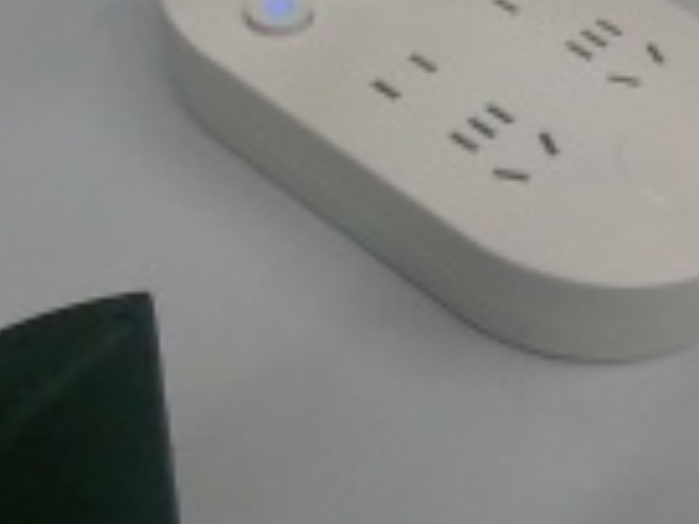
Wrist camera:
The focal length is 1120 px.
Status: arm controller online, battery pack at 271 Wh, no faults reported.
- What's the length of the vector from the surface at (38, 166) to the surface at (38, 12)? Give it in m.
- 0.059 m
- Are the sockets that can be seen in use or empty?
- The sockets in view are empty, with nothing plugged into them.
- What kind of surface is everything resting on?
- It is a plain, smooth grey surface.
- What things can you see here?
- There is a pale power strip with a round button, and part of a dark green object at the lower left.
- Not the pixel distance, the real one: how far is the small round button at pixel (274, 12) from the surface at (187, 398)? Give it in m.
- 0.096 m
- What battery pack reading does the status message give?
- The status message gives the battery pack as 271 Wh.
